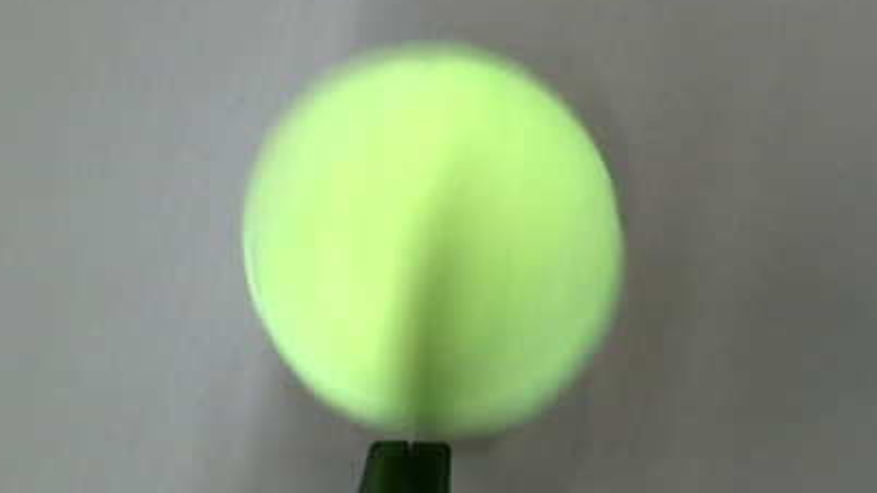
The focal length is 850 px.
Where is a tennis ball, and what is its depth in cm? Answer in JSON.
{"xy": [433, 232], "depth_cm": 16.0}
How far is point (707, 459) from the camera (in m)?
0.172
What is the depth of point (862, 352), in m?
0.172
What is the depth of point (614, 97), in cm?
17.1
